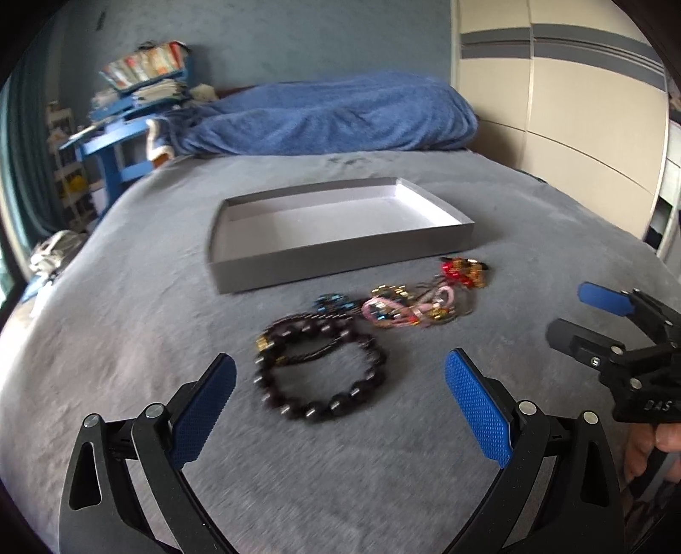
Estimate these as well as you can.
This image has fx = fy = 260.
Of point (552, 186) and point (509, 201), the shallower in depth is point (509, 201).
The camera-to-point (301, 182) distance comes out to 51.2 cm.
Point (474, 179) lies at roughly 59.0 cm from the camera.
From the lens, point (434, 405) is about 14.3 cm away.
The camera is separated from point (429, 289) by 23.7 cm.
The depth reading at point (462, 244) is 28.6 cm.
